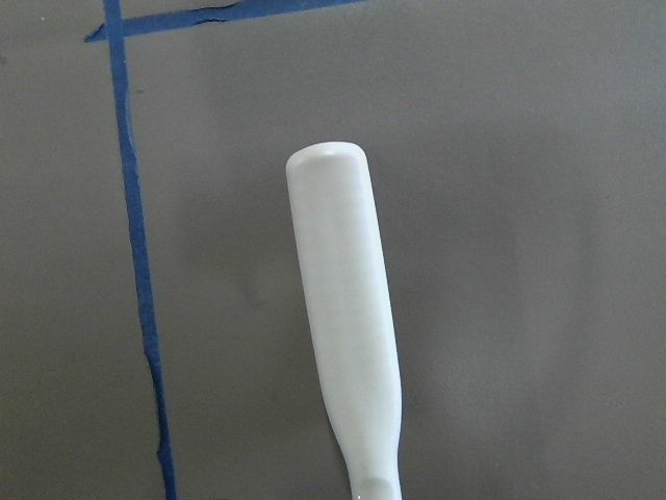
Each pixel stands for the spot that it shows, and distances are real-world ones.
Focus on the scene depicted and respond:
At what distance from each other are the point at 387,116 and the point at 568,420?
0.205m

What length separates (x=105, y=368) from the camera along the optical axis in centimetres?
30.1

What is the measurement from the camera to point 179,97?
0.286 meters

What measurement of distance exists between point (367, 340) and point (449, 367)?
0.069 m

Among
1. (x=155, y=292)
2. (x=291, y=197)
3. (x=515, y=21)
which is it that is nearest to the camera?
(x=291, y=197)

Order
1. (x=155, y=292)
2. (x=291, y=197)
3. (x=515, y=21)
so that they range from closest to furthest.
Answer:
(x=291, y=197) < (x=515, y=21) < (x=155, y=292)

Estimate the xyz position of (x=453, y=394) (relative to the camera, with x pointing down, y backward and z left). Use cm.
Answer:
(8.6, -28.4, -7.0)

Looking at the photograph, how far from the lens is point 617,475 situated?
0.912 ft

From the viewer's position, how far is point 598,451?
0.913ft

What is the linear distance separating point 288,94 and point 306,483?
0.235 metres

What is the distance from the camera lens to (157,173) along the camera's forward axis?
0.291 m

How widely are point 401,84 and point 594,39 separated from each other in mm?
108

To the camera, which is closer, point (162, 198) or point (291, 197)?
point (291, 197)

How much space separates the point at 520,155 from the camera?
0.892 ft

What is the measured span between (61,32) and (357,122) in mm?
187

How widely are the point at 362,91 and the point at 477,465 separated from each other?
22.9 cm

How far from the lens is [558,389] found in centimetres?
27.8

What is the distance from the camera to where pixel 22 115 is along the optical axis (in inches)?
11.62

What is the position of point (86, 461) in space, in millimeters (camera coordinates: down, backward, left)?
(136, -306, 158)

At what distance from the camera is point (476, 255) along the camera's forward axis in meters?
0.278

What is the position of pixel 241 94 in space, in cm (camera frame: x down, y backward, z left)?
(-9.1, -28.3, 5.4)

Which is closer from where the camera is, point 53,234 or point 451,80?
point 451,80

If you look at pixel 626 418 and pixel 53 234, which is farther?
pixel 53 234
